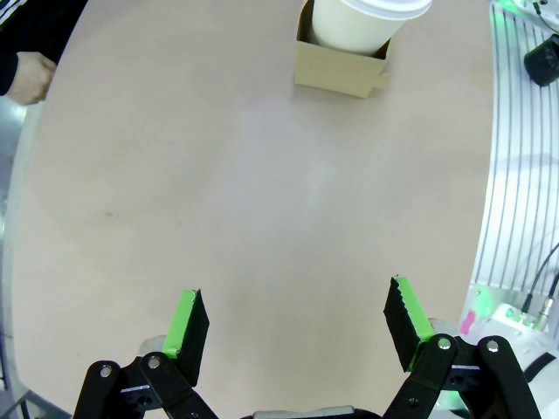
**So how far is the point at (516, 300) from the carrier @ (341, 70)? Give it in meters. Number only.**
0.518

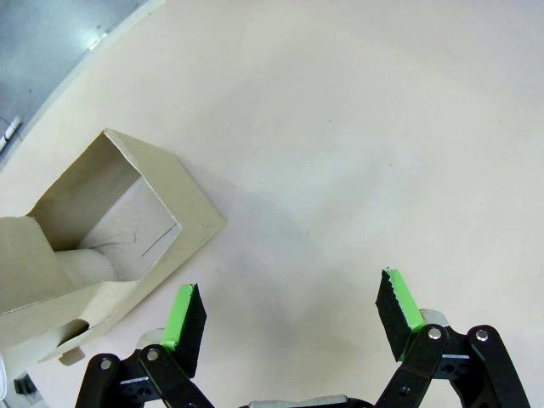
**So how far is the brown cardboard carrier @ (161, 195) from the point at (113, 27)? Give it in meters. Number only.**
1.666

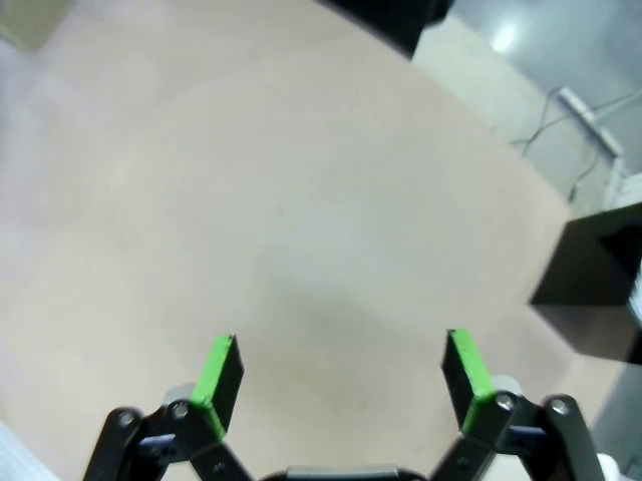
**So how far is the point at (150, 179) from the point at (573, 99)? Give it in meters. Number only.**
1.838

